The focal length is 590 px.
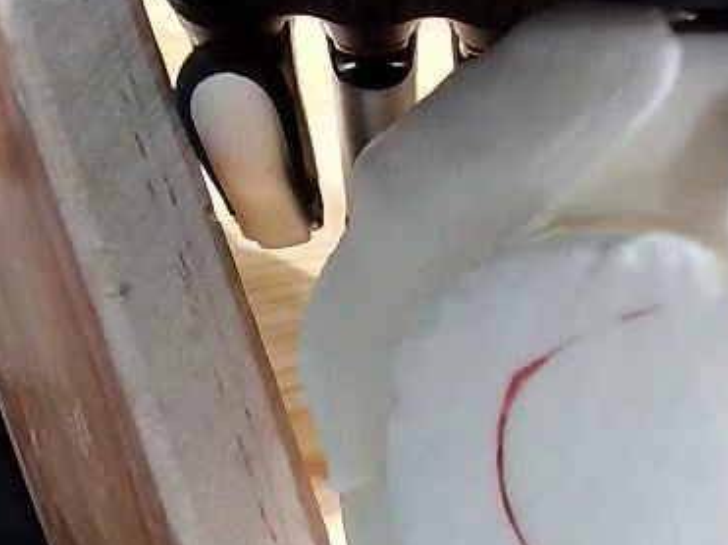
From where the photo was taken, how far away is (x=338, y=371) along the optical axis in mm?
69

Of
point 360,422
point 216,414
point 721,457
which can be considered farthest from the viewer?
point 216,414

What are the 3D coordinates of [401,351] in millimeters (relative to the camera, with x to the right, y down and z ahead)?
(4, 8, 62)

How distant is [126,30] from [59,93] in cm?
1.4

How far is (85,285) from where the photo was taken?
89mm

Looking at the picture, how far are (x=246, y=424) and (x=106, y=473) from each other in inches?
0.90

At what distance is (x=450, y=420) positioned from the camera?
5.8 cm

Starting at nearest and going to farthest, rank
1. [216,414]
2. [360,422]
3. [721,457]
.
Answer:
1. [721,457]
2. [360,422]
3. [216,414]

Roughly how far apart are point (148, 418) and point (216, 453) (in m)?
0.011

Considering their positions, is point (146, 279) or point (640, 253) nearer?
point (640, 253)

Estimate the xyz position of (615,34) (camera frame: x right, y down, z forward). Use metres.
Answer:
(0.023, -0.022, 0.056)

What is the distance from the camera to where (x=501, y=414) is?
0.055 metres

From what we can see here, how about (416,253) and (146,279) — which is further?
(146,279)

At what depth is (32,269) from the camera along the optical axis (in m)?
0.100

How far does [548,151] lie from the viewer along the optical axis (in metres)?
0.057

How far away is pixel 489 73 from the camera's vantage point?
0.063m

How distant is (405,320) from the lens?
6.3cm

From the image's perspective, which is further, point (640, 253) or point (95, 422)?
point (95, 422)

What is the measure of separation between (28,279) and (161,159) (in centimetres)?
2.9

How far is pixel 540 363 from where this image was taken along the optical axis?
0.175 ft

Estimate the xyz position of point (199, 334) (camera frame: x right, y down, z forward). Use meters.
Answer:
(-0.024, 0.010, 0.092)
